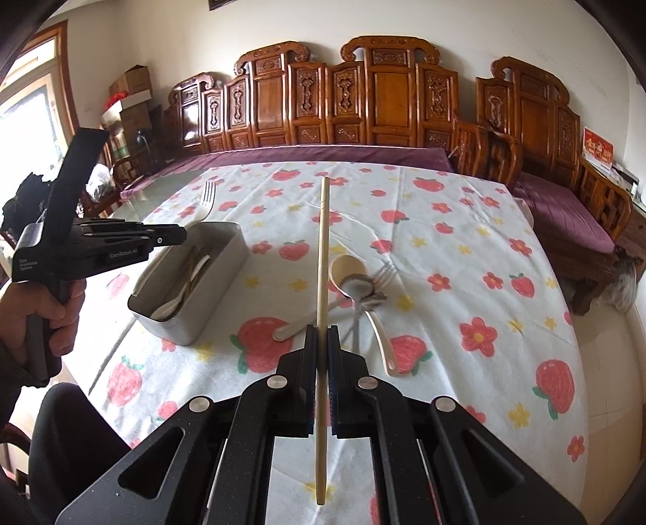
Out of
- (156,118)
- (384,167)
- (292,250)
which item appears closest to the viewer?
(292,250)

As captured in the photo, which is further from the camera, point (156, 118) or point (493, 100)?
point (156, 118)

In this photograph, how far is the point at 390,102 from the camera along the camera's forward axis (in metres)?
1.02

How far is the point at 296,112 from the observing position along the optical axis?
3.940ft

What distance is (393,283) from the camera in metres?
0.33

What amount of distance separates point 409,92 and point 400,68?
147mm

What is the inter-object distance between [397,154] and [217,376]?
1.11m

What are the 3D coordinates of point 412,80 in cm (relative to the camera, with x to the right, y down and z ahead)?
(45.7, -96.5, 91.5)

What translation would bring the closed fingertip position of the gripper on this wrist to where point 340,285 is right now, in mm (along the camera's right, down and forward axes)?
(22, -20, 188)

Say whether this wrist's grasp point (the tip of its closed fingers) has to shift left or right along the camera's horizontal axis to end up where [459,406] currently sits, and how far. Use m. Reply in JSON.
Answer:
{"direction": "right", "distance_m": 0.043}

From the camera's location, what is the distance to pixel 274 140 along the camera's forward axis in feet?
4.37

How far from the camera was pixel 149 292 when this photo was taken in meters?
0.32

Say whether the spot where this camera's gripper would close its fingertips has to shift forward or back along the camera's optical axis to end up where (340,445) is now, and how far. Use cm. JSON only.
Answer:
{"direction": "forward", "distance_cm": 6.4}

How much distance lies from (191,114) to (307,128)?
0.97 metres

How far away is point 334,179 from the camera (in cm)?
59.3

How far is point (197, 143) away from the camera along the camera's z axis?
1.50 metres

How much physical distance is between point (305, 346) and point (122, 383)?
0.33 meters

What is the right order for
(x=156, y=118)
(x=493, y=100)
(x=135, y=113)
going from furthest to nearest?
(x=156, y=118) → (x=135, y=113) → (x=493, y=100)

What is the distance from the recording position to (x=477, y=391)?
208mm

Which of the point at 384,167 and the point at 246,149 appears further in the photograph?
the point at 246,149

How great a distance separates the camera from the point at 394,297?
0.32 meters

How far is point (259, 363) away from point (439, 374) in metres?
0.20

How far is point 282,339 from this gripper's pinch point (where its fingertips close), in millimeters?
169

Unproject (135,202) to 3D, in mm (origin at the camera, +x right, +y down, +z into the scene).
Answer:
(-731, -277, 749)

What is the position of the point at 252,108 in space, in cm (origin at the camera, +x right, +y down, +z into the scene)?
(-43.2, -101.8, 125.7)

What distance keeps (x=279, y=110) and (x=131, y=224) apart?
53.76 inches
